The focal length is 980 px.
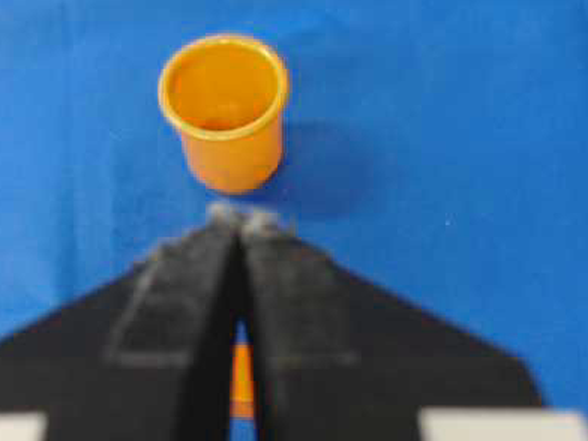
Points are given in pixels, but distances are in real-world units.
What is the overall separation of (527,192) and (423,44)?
0.347ft

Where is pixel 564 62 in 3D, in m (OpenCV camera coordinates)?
(0.143, -0.084, 0.521)

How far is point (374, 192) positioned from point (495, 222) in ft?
0.20

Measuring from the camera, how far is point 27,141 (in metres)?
0.51

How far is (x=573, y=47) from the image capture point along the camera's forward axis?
52.5cm

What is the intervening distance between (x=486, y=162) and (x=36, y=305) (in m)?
0.23

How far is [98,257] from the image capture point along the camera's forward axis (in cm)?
47.3

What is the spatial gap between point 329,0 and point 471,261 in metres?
0.18

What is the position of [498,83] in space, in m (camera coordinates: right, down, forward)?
(0.107, -0.072, 0.515)

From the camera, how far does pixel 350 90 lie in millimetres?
518

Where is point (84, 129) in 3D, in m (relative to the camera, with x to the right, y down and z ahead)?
(-0.111, -0.048, 0.514)

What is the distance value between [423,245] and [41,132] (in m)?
0.21

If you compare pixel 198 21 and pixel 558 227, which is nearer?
pixel 558 227

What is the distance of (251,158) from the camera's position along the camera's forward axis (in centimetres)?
46.3

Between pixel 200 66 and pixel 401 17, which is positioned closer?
pixel 200 66

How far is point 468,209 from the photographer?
0.48m

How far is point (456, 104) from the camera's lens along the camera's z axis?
0.51m

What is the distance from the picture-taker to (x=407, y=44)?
0.53m

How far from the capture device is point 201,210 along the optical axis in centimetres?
48.5

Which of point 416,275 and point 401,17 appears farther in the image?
point 401,17

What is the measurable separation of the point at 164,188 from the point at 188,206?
17mm
